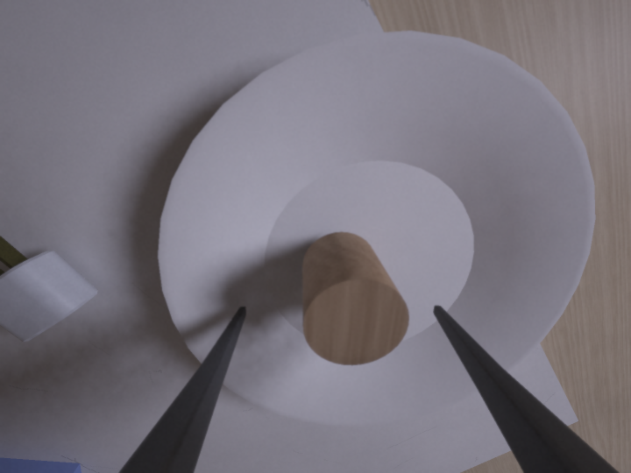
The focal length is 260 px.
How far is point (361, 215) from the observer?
109 millimetres

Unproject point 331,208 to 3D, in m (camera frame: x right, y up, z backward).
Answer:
(0.007, 0.011, -0.107)

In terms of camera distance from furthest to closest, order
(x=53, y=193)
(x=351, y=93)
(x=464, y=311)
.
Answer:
(x=464, y=311), (x=53, y=193), (x=351, y=93)

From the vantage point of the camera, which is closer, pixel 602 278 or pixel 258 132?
pixel 258 132

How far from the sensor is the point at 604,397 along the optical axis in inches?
6.69

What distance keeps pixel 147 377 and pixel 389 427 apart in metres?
0.15

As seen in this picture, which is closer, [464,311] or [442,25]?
[442,25]

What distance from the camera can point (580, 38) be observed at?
3.73 inches

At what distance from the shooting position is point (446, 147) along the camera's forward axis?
0.315ft

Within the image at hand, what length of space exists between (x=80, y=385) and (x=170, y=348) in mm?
58

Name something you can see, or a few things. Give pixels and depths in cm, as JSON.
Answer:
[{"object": "cylinder", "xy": [350, 301], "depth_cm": 7.8}, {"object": "plate", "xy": [398, 180], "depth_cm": 10.4}, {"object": "plug", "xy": [38, 292], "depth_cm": 9.9}]

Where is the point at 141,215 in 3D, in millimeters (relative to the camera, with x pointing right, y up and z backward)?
(-72, 9, -109)

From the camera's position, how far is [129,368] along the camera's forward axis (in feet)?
0.45

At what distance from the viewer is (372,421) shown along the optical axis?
135 mm

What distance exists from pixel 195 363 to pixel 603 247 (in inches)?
8.44

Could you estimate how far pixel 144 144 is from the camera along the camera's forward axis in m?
0.10

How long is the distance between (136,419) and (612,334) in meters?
0.28

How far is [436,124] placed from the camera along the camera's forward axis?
0.297 ft
